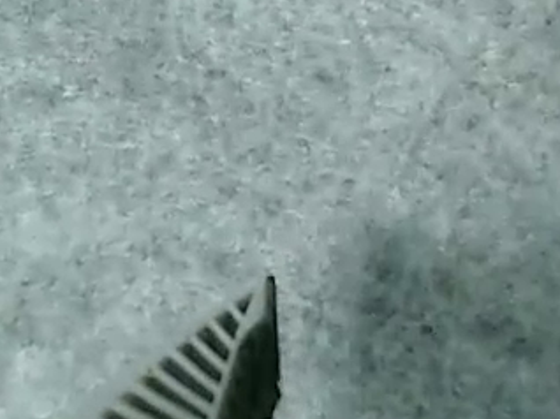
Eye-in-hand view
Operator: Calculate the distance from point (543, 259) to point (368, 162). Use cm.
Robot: 3.9 cm
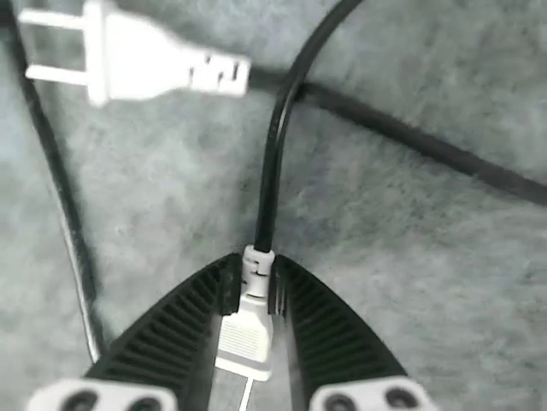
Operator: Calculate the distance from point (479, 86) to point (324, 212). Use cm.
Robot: 5.5 cm
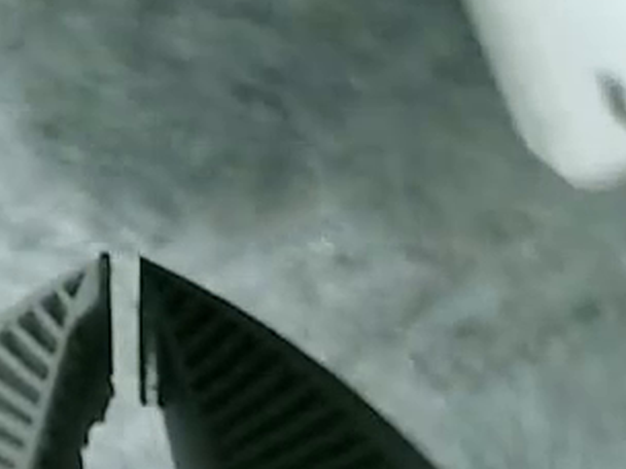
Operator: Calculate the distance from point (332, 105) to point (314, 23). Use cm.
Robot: 1.2 cm
